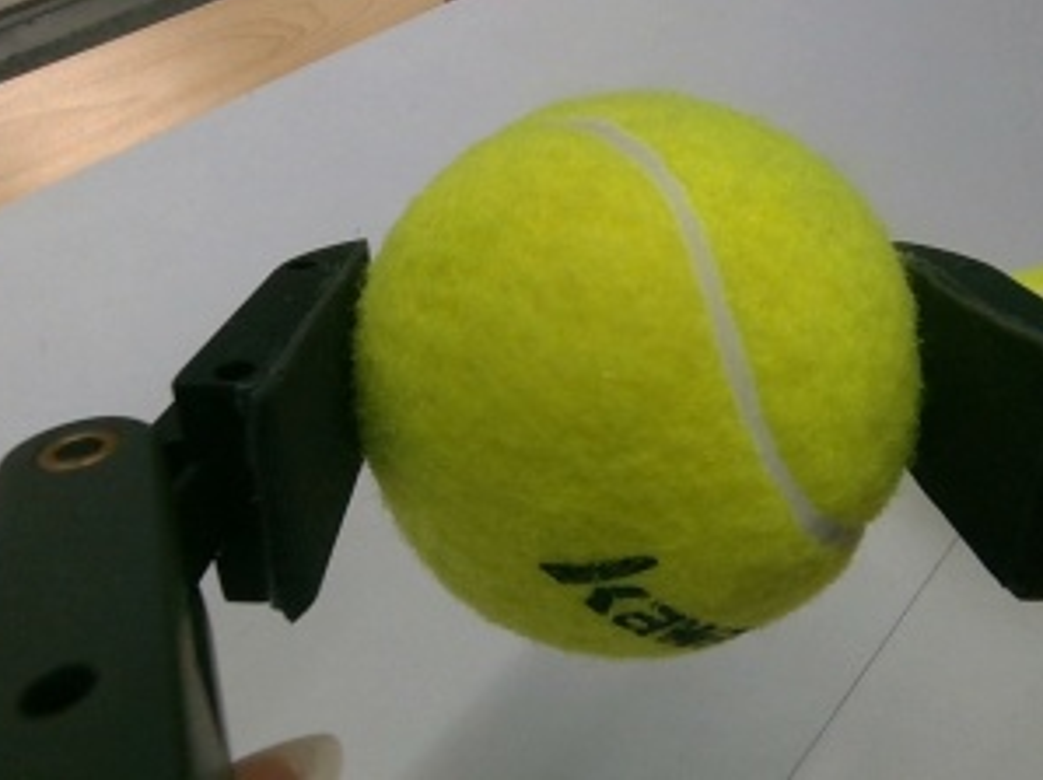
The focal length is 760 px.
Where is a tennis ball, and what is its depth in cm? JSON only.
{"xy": [635, 330], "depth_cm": 5.9}
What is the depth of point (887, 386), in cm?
6.8
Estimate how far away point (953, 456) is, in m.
0.089
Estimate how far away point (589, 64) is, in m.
0.335
